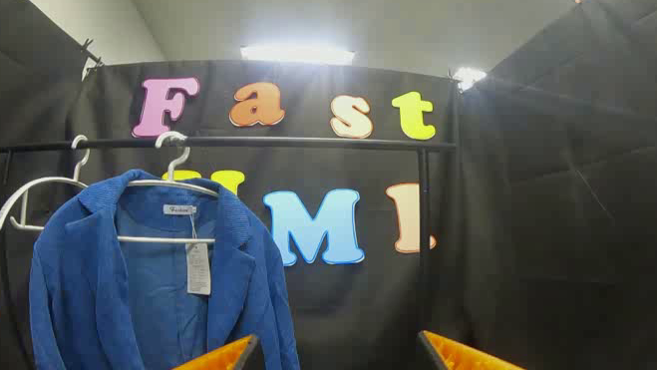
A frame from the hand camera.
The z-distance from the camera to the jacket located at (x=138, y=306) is 39.9 cm.
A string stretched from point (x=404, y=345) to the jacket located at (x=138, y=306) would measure 98.1 cm.
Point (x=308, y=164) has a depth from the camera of 120.9 cm.
